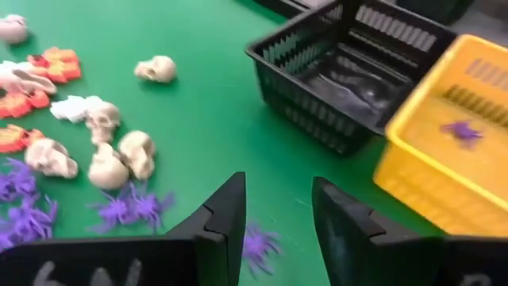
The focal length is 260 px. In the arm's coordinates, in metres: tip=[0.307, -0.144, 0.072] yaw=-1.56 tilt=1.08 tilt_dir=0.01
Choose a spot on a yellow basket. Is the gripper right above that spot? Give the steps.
Yellow basket: pixel (456, 143)
Spot straight below the gripper: (273, 243)
Offset right in the image ≈ 0.148 m
Offset up in the image ≈ 0.076 m
Image right, in the arm's axes = (cos(yaw), sin(yaw)) = (cos(-1.56), sin(-1.56)) = (0.011, -1.000)
Image up, in the arm's axes = (-sin(yaw), cos(yaw)) = (1.000, 0.011)
Move = offset right * image right + offset up * image up = 0.148 * (0.011, -1.000) + 0.076 * (1.000, 0.011) = (0.078, -0.147) m
Goal = tip + move = (0.307, -0.144) + (0.078, -0.147) = (0.385, -0.291) m
Distance to move = sqrt(0.078^2 + (-0.147)^2) = 0.166 m
Lined up (within 0.02 m)? 0.166 >= 0.02, so no
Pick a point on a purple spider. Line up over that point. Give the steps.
Purple spider: pixel (258, 246)
Spot straight below the gripper: (273, 243)
Offset right in the image ≈ -0.009 m
Offset up in the image ≈ -0.002 m
Image right, in the arm's axes = (cos(yaw), sin(yaw)) = (cos(-1.56), sin(-1.56)) = (0.011, -1.000)
Image up, in the arm's axes = (-sin(yaw), cos(yaw)) = (1.000, 0.011)
Move = offset right * image right + offset up * image up = -0.009 * (0.011, -1.000) + (-0.002) * (1.000, 0.011) = (-0.002, 0.009) m
Goal = tip + move = (0.307, -0.144) + (-0.002, 0.009) = (0.305, -0.135) m
Distance to move = sqrt((-0.002)^2 + 0.009^2) = 0.009 m
Lined up to begin with (within 0.02 m)? 0.009 < 0.02, so yes
